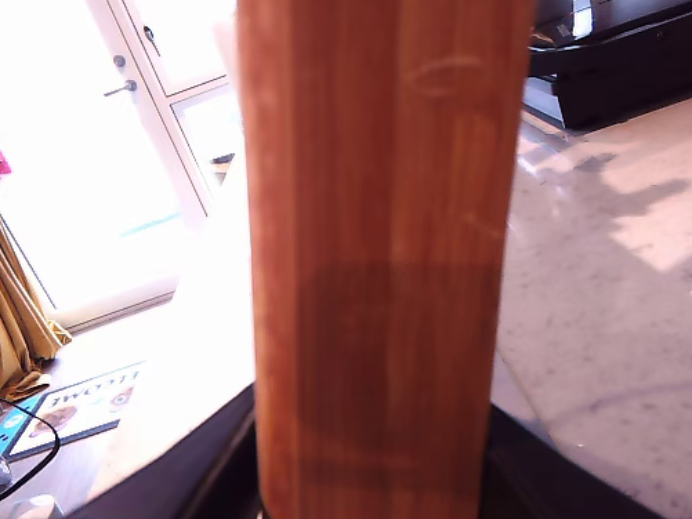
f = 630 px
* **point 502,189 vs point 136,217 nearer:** point 502,189
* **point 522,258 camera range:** 0.4 m
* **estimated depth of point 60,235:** 2.8 m
